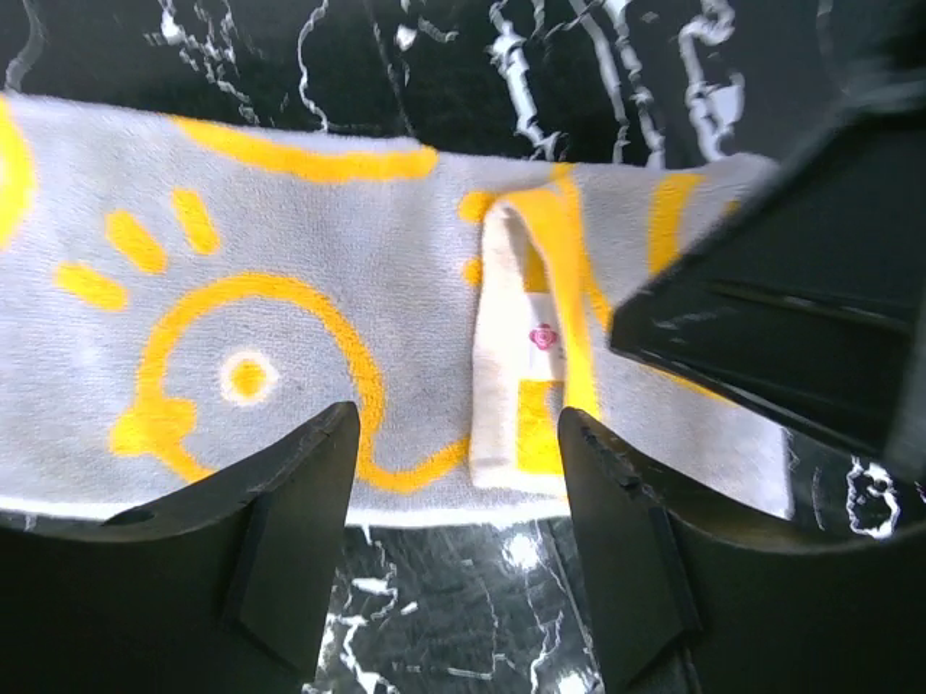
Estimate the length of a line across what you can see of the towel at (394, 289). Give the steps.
Real size ≈ 13.7 cm
Edges: (389, 525), (398, 139)
Apparent size = √((398 − 389)² + (525 − 139)²) = 386 px
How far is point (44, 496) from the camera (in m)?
0.184
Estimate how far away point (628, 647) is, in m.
0.093
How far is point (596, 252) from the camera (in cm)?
20.9
